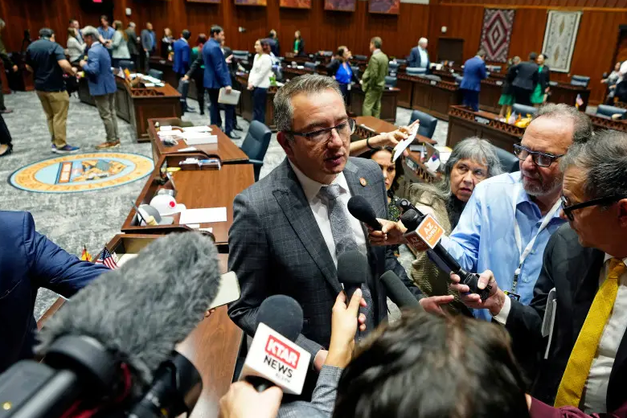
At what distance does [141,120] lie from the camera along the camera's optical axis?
778 centimetres

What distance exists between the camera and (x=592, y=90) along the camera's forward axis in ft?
40.5

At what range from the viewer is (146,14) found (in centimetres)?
1482

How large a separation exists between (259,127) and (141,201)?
197 cm

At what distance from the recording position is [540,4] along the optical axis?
43.5ft

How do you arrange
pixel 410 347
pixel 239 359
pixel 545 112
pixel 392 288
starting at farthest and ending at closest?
1. pixel 545 112
2. pixel 239 359
3. pixel 392 288
4. pixel 410 347

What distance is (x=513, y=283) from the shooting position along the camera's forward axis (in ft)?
6.54

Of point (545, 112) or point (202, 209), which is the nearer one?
point (545, 112)

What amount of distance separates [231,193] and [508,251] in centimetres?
233

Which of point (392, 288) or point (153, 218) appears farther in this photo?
point (153, 218)

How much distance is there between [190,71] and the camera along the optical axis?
9.32m

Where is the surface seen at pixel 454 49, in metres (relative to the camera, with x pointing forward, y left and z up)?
(16.40, -5.31, 5.93)

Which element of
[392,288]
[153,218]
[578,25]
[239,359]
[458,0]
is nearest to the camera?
[392,288]

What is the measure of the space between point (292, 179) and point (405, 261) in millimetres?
3101

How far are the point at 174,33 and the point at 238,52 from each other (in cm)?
235

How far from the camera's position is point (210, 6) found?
15.5m

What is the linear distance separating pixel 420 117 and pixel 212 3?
39.2 ft

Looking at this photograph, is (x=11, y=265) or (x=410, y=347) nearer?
(x=410, y=347)

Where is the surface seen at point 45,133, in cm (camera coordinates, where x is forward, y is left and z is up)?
(863, 476, 133)

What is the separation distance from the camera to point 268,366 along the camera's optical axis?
819 millimetres

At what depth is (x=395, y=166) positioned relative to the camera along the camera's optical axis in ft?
14.3

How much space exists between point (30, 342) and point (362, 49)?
680 inches

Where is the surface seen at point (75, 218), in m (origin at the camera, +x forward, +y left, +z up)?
(5.19, 2.57, -0.11)
